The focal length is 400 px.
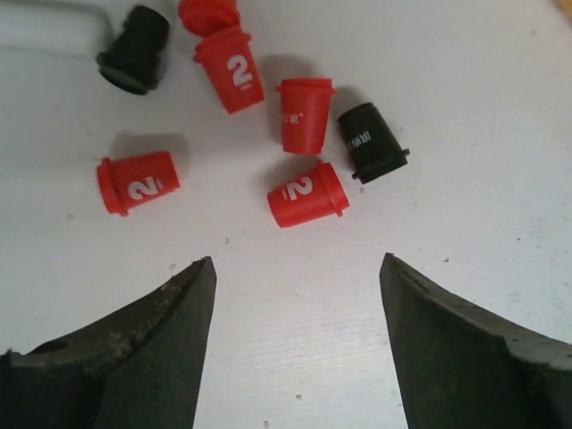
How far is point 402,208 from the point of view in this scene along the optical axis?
26.7 centimetres

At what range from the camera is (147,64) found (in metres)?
0.22

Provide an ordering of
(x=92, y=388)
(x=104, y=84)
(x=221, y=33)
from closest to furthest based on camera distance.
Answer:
(x=92, y=388), (x=221, y=33), (x=104, y=84)

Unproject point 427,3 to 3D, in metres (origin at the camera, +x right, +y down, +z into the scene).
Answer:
(0.091, -0.135, 0.253)

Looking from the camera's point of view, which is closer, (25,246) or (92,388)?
(92,388)

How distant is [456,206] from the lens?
27.0 centimetres

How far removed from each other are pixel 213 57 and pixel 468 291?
225mm

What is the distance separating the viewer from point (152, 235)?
25.6cm

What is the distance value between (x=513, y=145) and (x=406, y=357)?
21.1cm

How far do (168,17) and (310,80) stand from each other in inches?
3.97

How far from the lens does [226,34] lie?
0.708 ft

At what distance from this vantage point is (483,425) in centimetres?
7.4

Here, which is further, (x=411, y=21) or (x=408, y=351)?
(x=411, y=21)

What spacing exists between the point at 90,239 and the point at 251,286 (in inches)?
4.30

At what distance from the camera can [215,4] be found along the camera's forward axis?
8.39 inches

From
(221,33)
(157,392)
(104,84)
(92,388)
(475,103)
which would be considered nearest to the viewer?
(92,388)

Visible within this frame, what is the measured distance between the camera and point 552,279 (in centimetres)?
28.1

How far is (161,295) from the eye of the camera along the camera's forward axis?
0.342 feet

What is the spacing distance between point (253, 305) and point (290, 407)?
0.252 feet

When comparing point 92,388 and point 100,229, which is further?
point 100,229

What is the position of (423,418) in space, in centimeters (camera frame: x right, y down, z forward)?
(3.5, 5.1, 10.2)

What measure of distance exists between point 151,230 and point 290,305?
0.10 m

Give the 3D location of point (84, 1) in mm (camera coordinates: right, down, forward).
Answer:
(-124, -132, 237)
